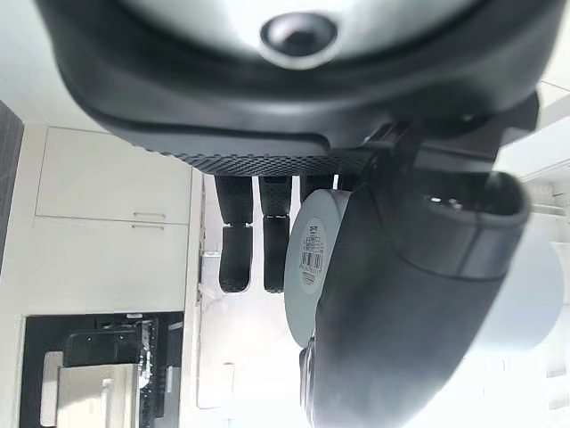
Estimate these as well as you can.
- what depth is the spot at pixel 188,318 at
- Roughly 1203 millimeters
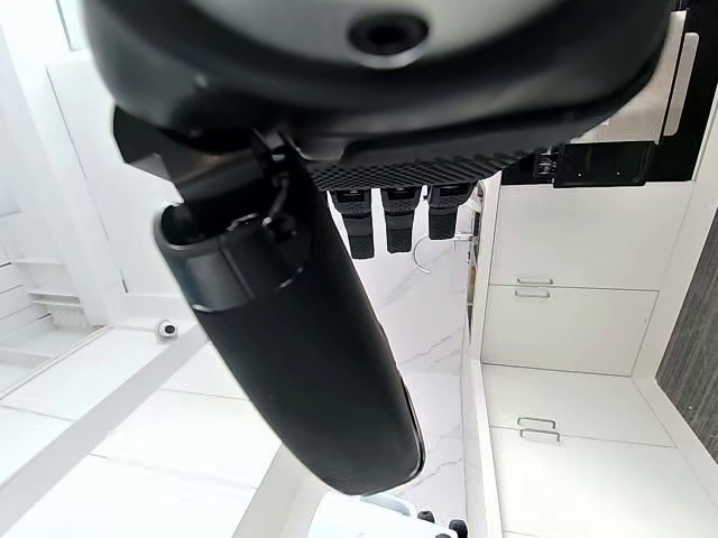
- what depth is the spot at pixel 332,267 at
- Roughly 77 millimeters
